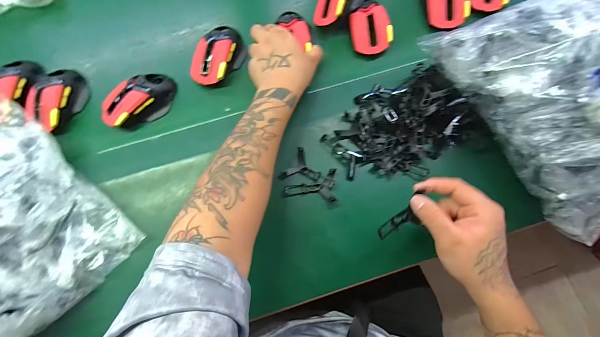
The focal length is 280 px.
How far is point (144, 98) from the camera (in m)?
0.429
